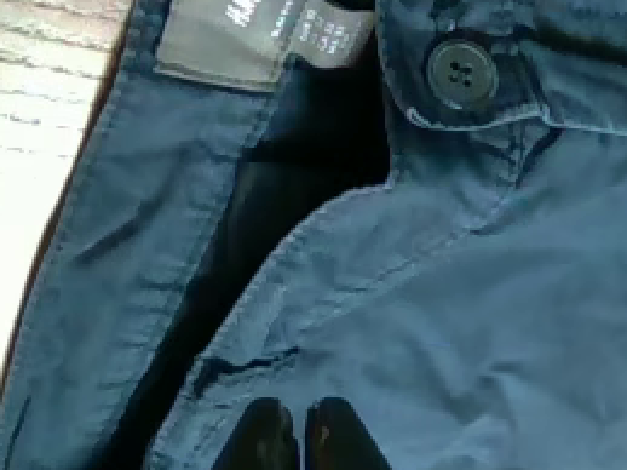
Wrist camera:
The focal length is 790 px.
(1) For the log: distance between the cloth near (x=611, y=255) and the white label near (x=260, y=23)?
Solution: 152 mm
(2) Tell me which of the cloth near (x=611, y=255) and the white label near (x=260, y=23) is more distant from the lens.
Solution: the cloth
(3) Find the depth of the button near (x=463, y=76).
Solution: 177 mm
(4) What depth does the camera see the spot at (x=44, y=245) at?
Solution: 203 mm
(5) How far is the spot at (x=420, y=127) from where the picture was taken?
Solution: 176 mm
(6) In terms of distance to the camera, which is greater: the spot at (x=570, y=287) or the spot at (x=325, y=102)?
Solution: the spot at (x=570, y=287)
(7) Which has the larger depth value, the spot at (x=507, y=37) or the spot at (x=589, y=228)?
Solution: the spot at (x=589, y=228)
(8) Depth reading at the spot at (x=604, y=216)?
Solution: 243 mm
